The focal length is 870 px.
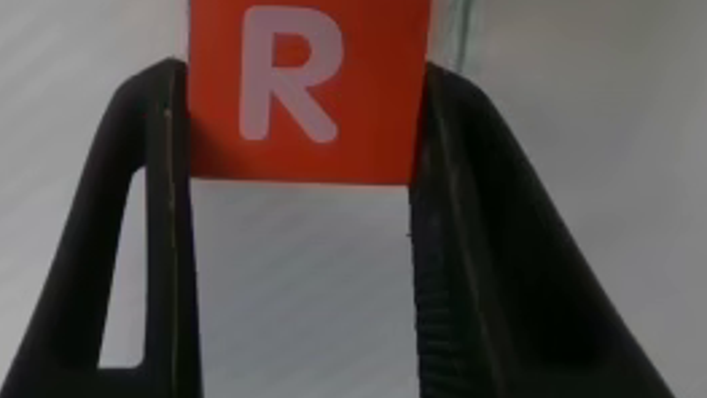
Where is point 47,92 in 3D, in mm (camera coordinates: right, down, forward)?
(-47, -16, 128)

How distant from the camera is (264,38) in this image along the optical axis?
10.6 centimetres

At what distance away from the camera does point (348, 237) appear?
5.76 inches

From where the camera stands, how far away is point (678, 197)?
151 millimetres

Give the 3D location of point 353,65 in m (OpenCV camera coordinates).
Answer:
(0.000, -0.017, 0.109)

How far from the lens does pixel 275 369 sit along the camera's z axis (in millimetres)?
156

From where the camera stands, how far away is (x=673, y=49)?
0.455 feet

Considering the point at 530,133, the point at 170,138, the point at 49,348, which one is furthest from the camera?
the point at 530,133

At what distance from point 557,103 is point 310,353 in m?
0.059

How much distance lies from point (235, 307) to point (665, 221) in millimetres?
72

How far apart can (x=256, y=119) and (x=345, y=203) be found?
0.036 m

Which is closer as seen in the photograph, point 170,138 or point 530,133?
point 170,138

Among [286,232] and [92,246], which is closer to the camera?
[92,246]

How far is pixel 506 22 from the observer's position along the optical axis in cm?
13.3

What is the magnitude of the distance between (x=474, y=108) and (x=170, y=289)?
0.152 ft

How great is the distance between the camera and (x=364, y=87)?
11.0 centimetres

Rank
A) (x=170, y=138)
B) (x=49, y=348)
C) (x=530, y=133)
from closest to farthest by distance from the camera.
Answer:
(x=49, y=348) → (x=170, y=138) → (x=530, y=133)

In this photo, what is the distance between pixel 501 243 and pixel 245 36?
3.9 centimetres

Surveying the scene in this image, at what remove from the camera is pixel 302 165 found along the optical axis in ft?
0.376

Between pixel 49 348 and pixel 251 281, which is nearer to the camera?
pixel 49 348

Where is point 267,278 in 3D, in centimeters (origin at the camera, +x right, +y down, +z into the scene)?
(-1.5, 1.3, 14.8)

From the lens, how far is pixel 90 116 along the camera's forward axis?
13.1 centimetres

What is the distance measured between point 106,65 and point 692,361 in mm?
114
